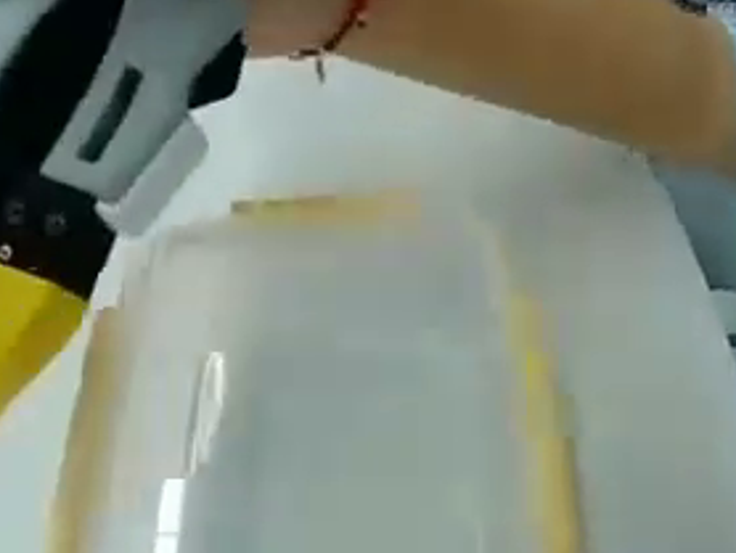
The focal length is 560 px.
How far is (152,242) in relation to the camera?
0.30 meters

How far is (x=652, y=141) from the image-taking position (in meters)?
0.26

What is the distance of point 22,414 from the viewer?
0.24 m

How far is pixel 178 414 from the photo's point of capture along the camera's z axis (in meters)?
0.23

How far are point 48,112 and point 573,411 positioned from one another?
22.7cm

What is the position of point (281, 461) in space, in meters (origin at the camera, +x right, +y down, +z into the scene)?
(-0.035, 0.076, 0.221)

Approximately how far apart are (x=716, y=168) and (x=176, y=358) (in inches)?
12.24

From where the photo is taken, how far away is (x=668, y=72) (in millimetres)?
236

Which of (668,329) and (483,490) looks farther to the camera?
(668,329)

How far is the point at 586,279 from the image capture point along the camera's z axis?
0.28 meters

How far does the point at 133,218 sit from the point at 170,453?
140 mm

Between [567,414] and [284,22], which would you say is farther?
[567,414]

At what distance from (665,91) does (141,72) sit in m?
0.24

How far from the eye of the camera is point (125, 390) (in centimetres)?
24.3

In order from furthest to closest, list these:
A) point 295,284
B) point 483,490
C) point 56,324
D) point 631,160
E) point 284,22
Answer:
1. point 631,160
2. point 295,284
3. point 483,490
4. point 284,22
5. point 56,324

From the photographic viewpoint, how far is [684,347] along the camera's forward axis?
0.820 ft

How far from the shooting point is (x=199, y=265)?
289mm

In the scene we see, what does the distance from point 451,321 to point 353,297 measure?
0.160ft

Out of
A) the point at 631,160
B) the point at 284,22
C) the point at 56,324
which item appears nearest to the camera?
the point at 56,324

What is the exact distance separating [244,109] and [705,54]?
0.30m

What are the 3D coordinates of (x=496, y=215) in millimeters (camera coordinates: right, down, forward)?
(71, -35, 305)

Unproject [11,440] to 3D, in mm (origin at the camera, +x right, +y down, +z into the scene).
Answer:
(-175, 77, 226)

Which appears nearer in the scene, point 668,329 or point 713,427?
point 713,427
